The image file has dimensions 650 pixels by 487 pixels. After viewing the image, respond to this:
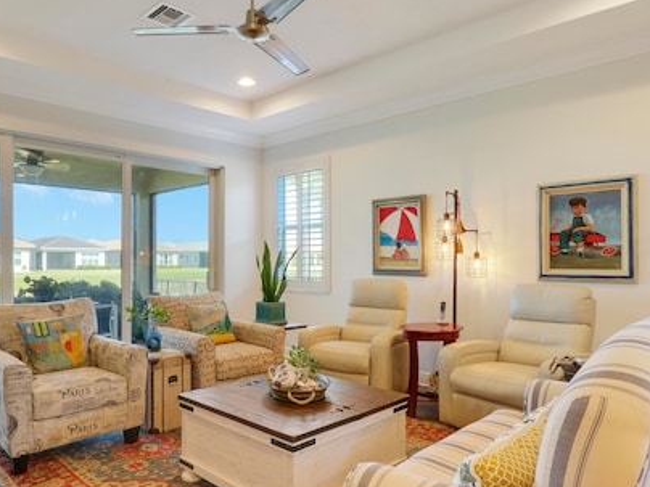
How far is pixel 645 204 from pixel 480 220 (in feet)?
3.85

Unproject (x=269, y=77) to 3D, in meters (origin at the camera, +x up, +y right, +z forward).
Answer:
(1.54, -0.53, 4.65)

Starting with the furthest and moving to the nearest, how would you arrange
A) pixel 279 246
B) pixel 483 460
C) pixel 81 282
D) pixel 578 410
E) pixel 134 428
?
1. pixel 279 246
2. pixel 81 282
3. pixel 134 428
4. pixel 483 460
5. pixel 578 410

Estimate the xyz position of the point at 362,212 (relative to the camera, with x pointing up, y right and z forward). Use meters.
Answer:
(0.31, 0.38, 5.18)

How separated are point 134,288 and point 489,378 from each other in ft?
11.5

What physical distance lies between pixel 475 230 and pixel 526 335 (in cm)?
106

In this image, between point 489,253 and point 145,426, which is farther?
point 489,253

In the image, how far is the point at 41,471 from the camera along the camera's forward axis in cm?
269

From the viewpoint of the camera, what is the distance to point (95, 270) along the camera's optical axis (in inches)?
185

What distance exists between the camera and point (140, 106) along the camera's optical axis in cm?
475

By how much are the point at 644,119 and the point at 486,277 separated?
1580 millimetres

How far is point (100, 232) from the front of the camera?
188 inches

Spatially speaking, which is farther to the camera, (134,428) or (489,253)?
(489,253)

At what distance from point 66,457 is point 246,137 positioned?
13.2 ft

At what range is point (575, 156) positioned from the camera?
12.8 feet

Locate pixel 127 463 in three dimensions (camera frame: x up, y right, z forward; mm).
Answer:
(-1293, -1159, 2820)

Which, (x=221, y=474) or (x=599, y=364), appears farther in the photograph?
(x=221, y=474)

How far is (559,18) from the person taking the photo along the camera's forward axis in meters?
3.34

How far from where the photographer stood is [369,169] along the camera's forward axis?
202 inches

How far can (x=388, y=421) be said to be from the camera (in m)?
2.61

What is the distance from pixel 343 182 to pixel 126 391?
3132 millimetres

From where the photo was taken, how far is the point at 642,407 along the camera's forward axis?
103cm

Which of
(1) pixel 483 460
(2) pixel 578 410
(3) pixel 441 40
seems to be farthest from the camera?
(3) pixel 441 40
